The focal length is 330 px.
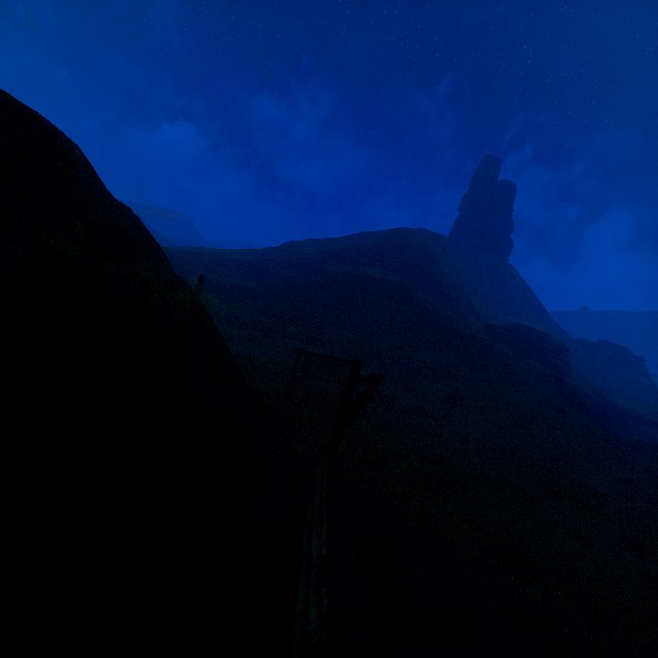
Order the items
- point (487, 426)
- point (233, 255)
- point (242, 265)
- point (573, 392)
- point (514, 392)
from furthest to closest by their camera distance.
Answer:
point (233, 255), point (242, 265), point (573, 392), point (514, 392), point (487, 426)

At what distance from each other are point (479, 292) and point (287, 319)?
48413 mm

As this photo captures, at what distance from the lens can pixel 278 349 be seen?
1082 inches

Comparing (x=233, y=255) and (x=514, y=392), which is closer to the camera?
(x=514, y=392)

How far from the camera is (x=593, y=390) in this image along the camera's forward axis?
41.3 m

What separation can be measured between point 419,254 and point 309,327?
28.6 m

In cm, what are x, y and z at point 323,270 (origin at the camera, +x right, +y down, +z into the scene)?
(-78, -804, 4553)

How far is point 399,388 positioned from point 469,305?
3151 centimetres

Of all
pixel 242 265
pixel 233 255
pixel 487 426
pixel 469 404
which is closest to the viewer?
pixel 487 426

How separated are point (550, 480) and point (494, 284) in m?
74.4

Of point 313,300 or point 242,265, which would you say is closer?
point 313,300

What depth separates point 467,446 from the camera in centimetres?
1466

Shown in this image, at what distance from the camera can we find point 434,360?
3038 centimetres

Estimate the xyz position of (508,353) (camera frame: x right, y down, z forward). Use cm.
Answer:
(1839, 248, 3372)

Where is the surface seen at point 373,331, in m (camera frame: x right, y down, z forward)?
(5.03, 0.29, 37.03)

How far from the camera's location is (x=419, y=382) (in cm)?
2733

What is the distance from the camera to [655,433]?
120ft

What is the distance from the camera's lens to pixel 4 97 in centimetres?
734

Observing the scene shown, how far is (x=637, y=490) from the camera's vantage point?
50.6ft

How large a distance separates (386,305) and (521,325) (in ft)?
79.5

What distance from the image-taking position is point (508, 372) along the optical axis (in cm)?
2969

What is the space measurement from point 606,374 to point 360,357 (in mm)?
55767

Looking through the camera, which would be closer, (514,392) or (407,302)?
(514,392)
